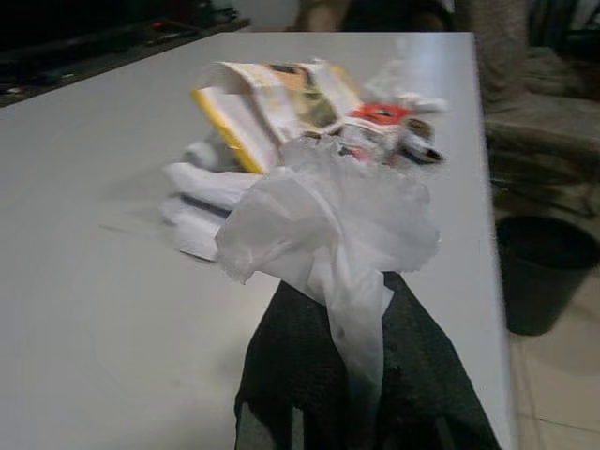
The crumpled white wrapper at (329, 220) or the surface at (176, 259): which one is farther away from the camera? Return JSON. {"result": "surface at (176, 259)"}
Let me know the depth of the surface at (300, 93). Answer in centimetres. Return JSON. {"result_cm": 35.6}
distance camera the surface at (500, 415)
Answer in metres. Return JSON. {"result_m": 0.166}
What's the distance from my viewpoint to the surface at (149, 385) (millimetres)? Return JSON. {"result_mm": 185}
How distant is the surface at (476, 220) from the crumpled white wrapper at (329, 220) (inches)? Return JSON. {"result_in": 9.6}
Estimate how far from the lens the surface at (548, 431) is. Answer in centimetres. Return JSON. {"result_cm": 82.0}
